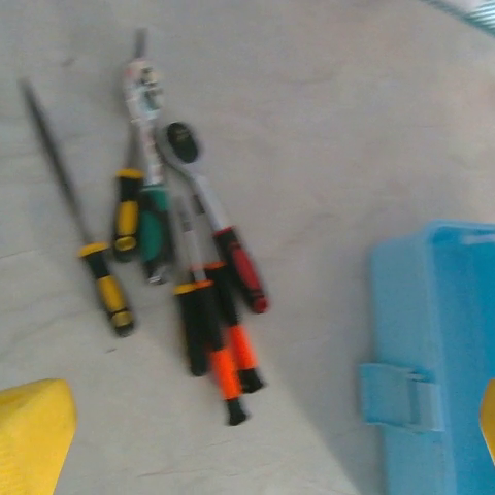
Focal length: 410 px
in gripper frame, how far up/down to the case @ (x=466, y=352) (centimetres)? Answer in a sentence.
The gripper's vertical error to the case @ (x=466, y=352), expressed in its own frame, is 19.3cm down.
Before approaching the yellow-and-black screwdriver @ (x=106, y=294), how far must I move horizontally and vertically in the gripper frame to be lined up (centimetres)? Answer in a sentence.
It's 10.2cm left and 6.0cm down in the gripper's frame.
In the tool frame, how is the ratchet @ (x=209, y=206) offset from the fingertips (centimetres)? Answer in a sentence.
In the gripper's own frame, the offset from the fingertips to the ratchet @ (x=209, y=206) is 4.7cm left, 2.8cm down and 20.6cm forward.
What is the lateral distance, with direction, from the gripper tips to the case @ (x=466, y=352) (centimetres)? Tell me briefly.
About 18.9cm right.
